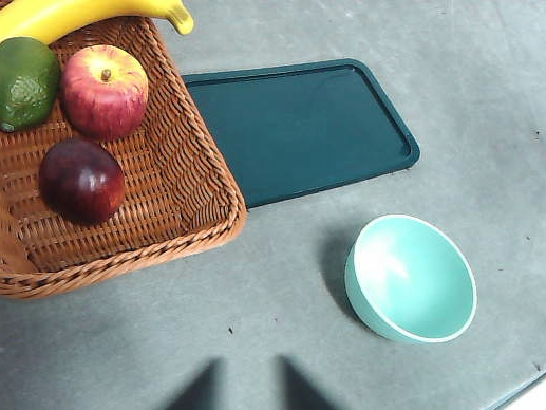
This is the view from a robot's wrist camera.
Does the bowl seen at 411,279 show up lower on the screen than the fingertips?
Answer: no
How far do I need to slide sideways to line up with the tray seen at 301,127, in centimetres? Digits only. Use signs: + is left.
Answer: -5.4
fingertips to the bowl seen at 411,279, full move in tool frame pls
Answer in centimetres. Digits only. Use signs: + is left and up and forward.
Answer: -16.1, -12.3, +34.2
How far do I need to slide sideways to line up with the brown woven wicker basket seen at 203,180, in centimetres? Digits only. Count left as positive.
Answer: +4.1
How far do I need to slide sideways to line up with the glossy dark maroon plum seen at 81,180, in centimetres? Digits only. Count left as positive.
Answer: +12.3
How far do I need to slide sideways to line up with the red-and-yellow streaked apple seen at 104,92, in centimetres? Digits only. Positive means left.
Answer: +11.6
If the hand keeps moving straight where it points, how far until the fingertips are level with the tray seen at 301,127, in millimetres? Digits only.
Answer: 438
